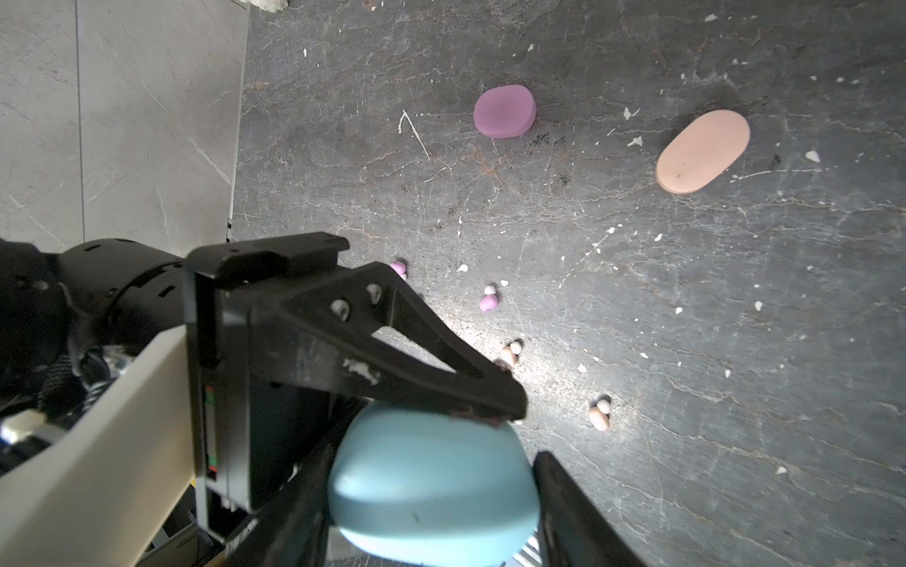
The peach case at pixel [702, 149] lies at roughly 0.238m from the camera.
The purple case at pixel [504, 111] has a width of 0.062m.
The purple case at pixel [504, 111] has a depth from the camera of 0.305m.
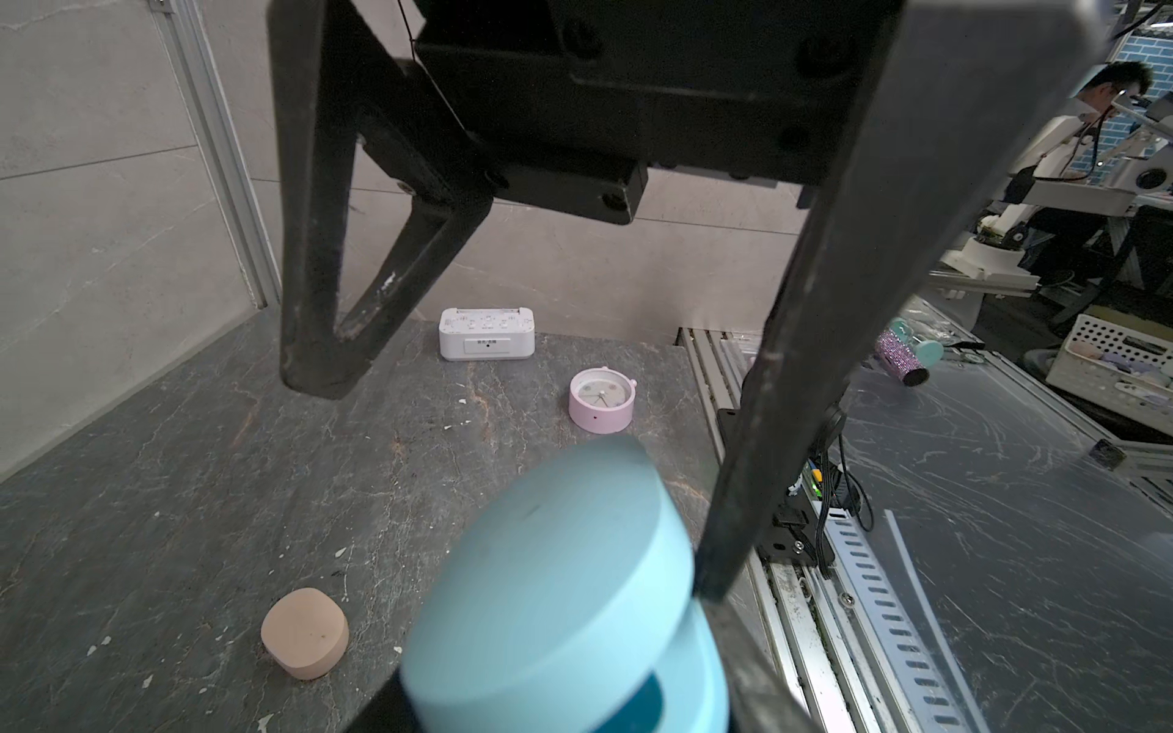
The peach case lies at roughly 0.287m from the camera.
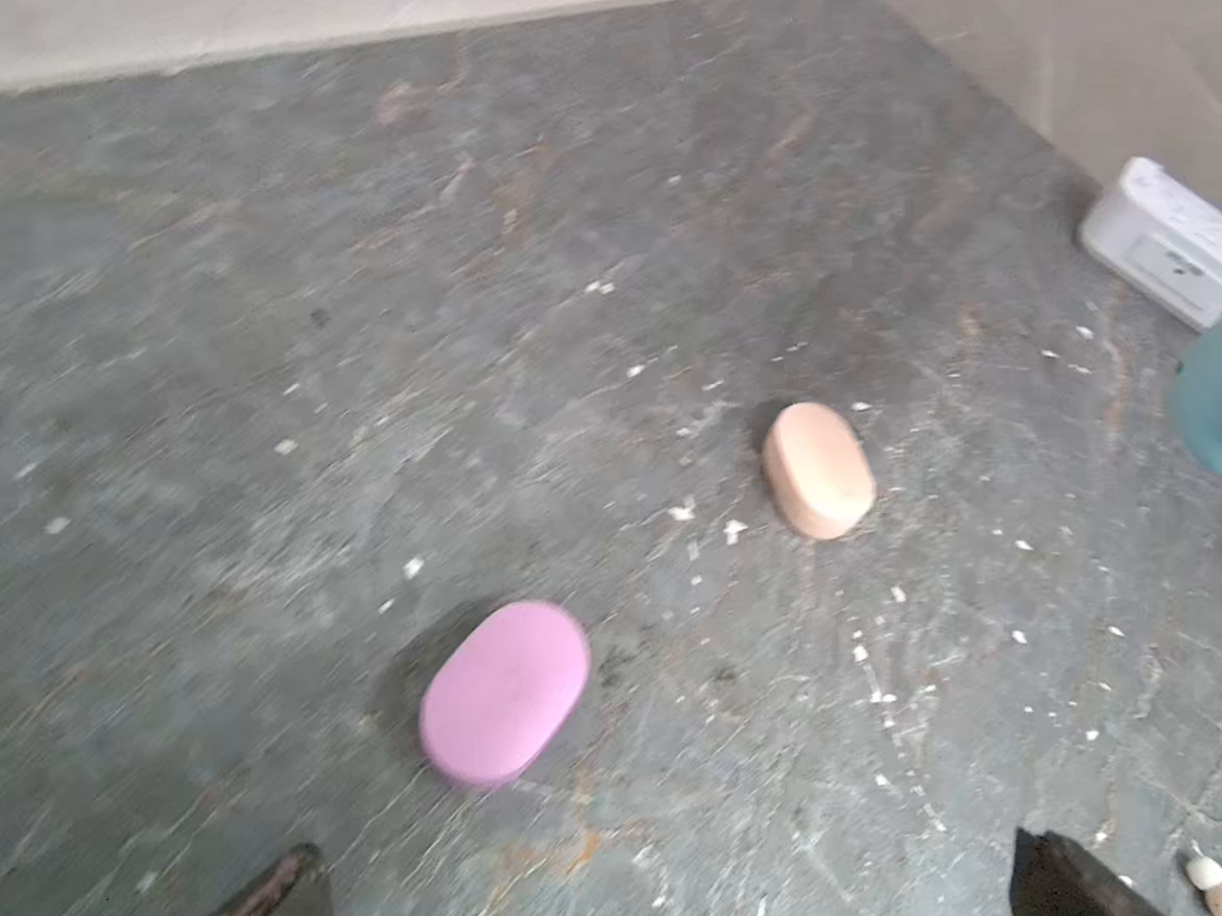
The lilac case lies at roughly 0.226m from the camera.
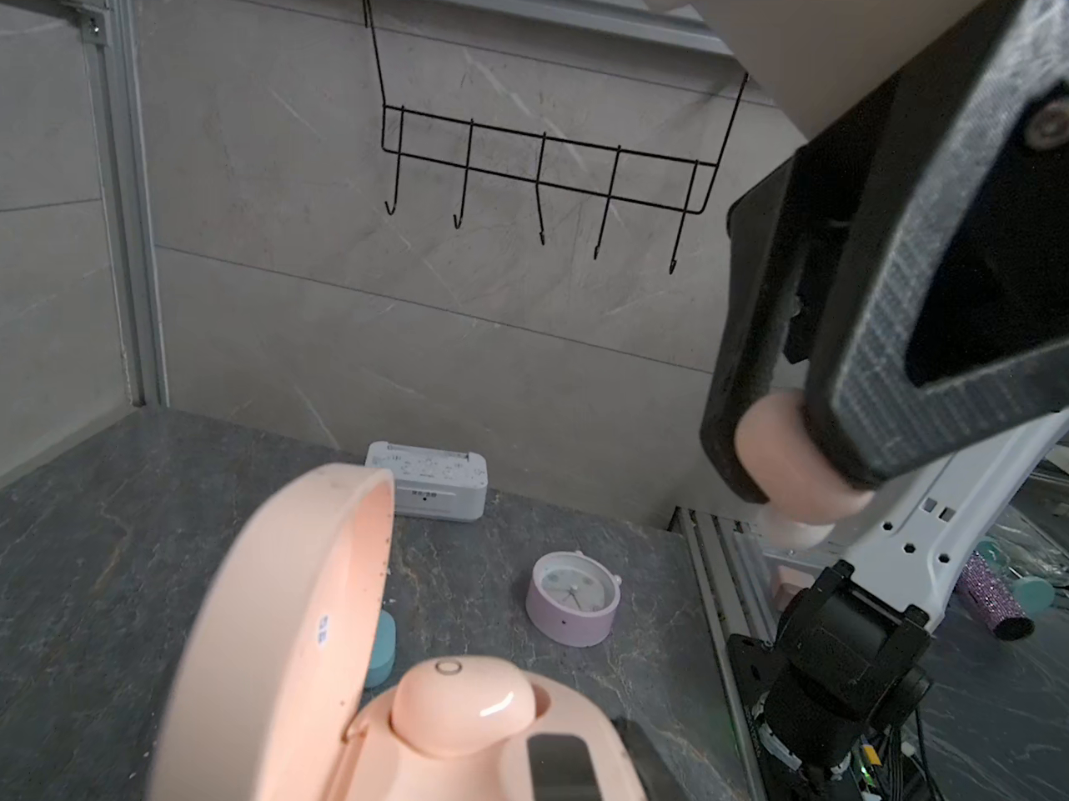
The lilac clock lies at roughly 0.525m from the camera.
